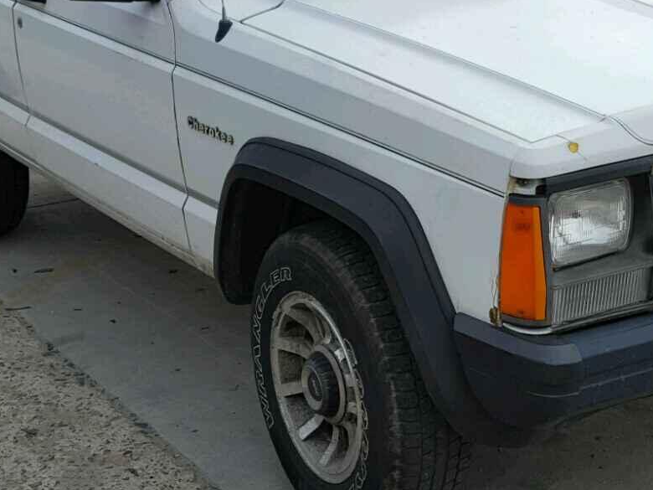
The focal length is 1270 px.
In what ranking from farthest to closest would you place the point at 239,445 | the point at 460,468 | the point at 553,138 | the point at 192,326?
the point at 192,326 > the point at 239,445 > the point at 460,468 > the point at 553,138

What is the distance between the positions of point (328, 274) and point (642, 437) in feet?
4.45

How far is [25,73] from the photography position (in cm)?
481

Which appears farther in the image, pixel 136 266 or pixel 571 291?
pixel 136 266

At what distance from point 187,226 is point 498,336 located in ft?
4.63

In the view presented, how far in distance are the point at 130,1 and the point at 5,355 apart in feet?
5.30

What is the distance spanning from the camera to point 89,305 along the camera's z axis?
205 inches

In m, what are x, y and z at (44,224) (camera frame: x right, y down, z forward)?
(-1.32, -0.10, 6.18)

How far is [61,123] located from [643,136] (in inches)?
98.4

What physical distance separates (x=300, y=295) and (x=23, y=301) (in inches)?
91.3

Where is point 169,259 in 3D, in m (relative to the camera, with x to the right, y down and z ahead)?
(-0.69, 0.06, 5.72)

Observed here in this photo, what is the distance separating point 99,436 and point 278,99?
140 cm

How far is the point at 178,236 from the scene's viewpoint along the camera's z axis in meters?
3.96

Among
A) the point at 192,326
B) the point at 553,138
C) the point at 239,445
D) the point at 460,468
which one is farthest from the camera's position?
the point at 192,326

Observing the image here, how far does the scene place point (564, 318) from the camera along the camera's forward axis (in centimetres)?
277

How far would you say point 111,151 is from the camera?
170 inches

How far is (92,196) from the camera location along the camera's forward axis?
455cm

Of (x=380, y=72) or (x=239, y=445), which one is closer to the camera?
(x=380, y=72)

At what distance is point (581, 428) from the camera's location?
4.00 meters

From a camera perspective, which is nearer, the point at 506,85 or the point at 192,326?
the point at 506,85

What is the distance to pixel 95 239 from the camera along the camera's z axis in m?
5.96

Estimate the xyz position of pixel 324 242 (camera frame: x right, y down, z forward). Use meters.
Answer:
(0.00, -0.01, 3.20)

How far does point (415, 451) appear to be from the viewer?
3.10 metres
